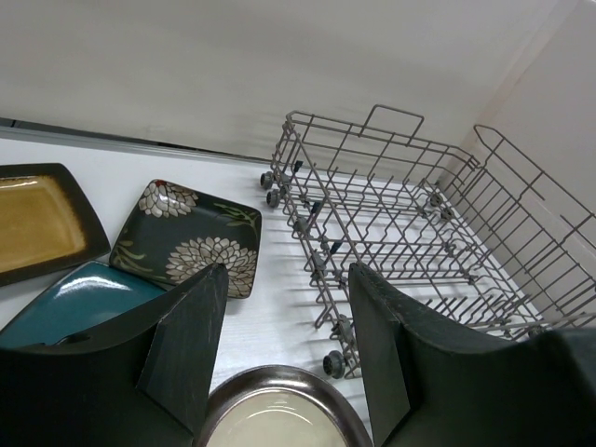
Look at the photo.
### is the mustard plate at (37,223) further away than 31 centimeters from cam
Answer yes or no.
yes

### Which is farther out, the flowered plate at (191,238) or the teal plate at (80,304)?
flowered plate

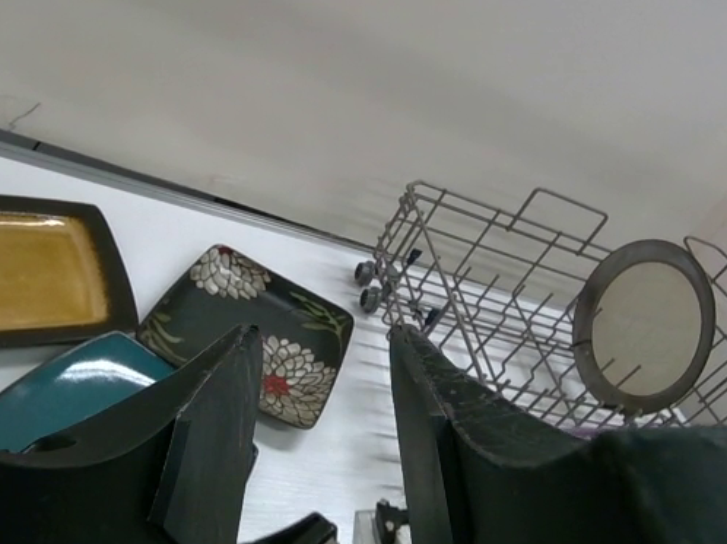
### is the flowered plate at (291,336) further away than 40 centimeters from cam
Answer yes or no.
yes

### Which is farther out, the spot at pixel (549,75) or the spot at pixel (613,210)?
spot at pixel (613,210)

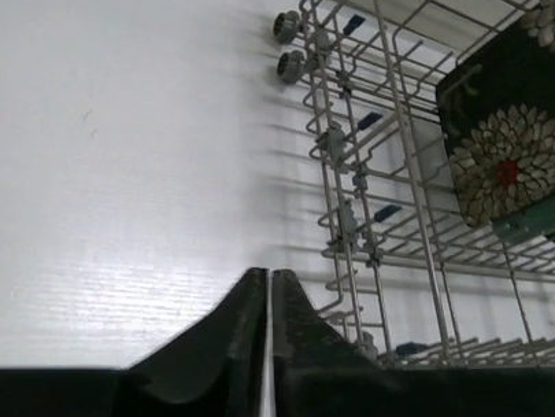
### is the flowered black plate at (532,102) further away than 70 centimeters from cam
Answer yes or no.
no

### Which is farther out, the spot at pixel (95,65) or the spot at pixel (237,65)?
spot at pixel (237,65)

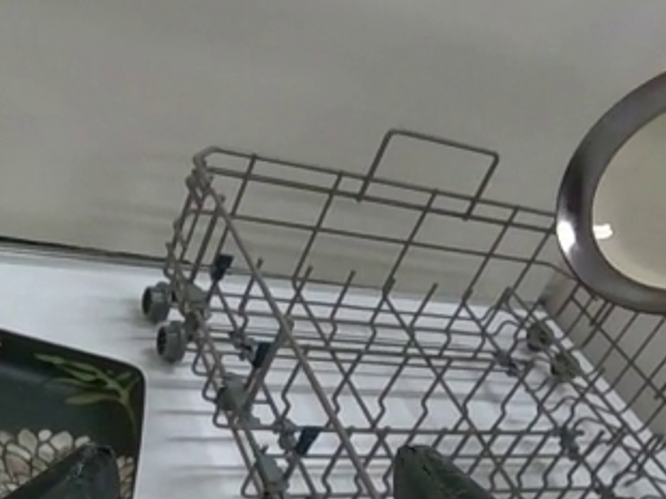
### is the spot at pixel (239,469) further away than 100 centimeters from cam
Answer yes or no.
no

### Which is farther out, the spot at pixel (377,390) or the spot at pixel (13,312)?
spot at pixel (377,390)

